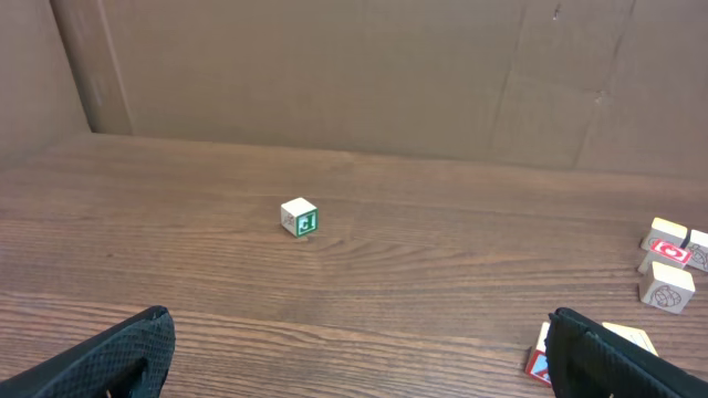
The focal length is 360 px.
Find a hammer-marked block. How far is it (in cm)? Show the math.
Pixel: (667, 287)
Endpoints: (660, 307), (673, 267)
Span in the image = sqrt((673 - 660)^2 + (307 - 267)^2) = 42 px
Physical span ≈ 3.9 cm
Distance from the camera = focal length * physical span / span in the image = 360 * 3.9 / 42 = 33.4 cm
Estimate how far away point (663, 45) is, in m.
0.501
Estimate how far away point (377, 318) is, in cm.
31.2
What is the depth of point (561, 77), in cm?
53.7
